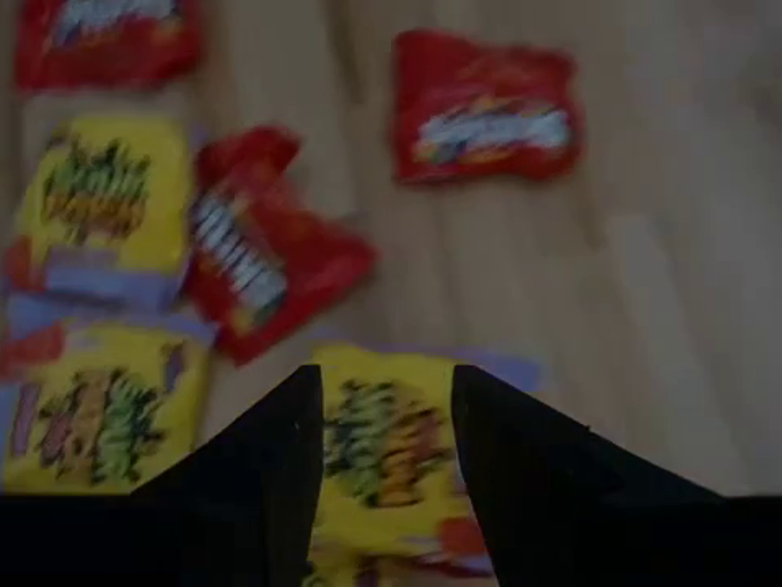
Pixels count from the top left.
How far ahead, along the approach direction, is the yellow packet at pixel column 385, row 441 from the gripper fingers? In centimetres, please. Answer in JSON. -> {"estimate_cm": 4.3}
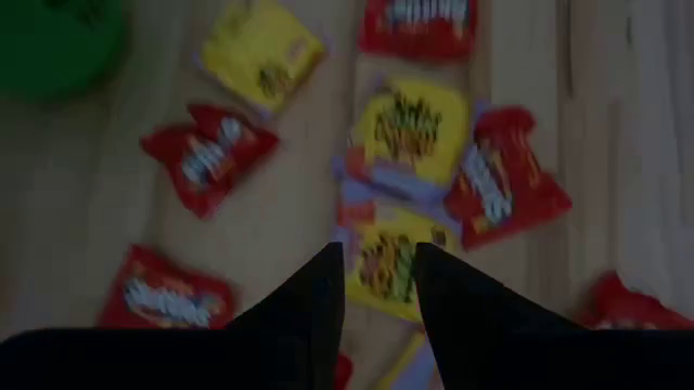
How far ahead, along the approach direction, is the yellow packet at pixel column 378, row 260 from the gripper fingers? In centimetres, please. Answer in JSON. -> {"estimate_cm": 8.5}
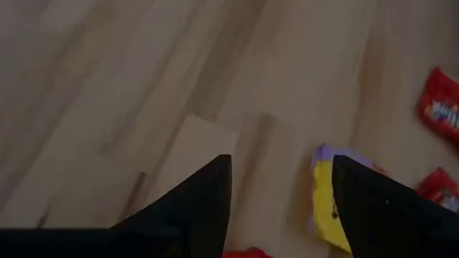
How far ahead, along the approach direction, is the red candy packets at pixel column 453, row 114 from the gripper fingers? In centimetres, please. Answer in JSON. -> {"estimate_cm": 18.7}
